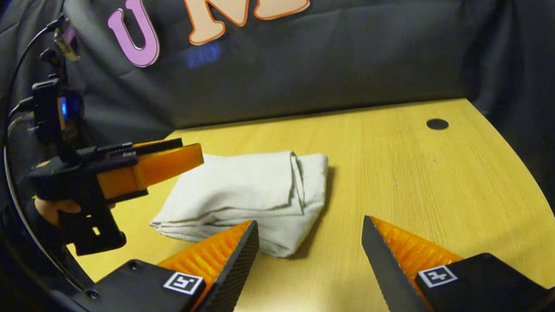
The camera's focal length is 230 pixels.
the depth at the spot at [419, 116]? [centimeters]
Roughly 47.4 cm.

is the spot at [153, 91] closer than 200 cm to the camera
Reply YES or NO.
YES.

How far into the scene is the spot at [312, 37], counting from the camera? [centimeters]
It's 49.8 cm away.

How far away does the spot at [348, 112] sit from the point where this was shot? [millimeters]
Somewhere near 614 mm.

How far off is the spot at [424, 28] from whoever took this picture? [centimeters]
It's 38.3 cm away.

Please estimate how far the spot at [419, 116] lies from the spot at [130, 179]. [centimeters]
Looks like 59.3 cm.

